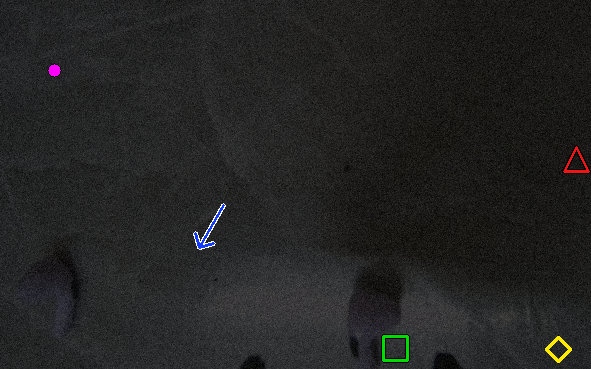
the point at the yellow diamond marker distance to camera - 4.3 in
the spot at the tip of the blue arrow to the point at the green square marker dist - 3.0 in
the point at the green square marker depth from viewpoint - 5.0 in
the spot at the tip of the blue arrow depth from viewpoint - 5.6 in
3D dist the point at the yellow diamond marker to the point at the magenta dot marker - 7.4 in
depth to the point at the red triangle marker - 3.8 in
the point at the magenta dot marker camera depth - 5.6 in
